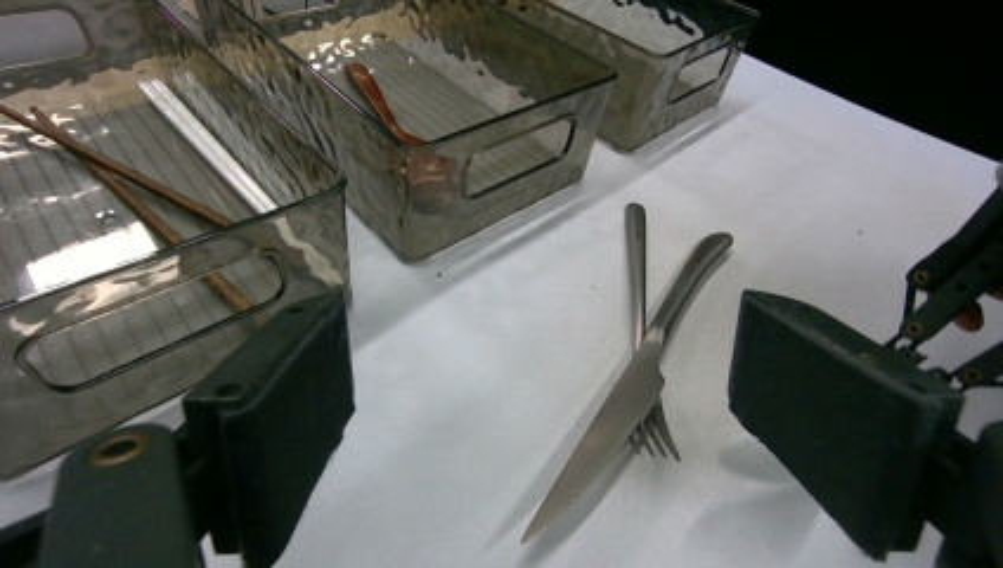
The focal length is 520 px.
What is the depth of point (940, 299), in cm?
21.1
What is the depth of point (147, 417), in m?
0.20
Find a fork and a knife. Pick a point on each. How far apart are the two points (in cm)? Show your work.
Fork: at (649, 434), depth ≈ 23.0 cm
Knife: at (635, 396), depth ≈ 22.8 cm
Offset across the image ≈ 1.9 cm
Depth offset = 23.0 − 22.8 = 0.2 cm
Straight-line distance = √(offset across the image² + depth offset²) = √(1.9² + 0.2²) = 1.9 cm
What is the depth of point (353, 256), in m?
0.28
